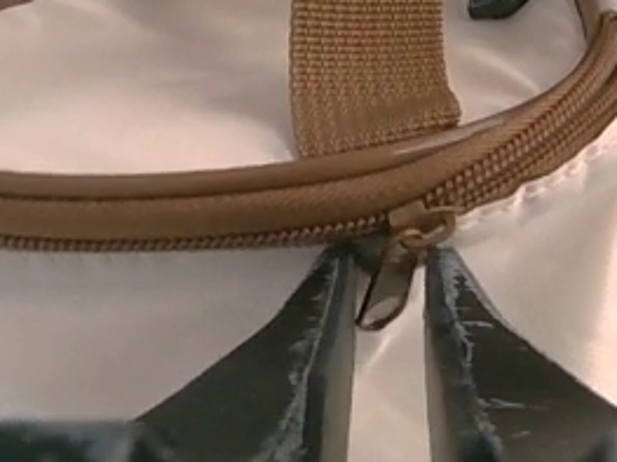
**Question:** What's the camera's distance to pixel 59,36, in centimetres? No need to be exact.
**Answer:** 21 centimetres

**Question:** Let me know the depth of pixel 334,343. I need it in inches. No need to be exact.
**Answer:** 4 inches

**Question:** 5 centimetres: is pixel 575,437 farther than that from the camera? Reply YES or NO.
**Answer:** YES

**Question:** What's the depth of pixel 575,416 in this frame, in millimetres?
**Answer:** 80 millimetres

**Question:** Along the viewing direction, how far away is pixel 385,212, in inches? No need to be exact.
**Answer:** 6 inches

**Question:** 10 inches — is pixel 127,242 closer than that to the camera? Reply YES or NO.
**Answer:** YES

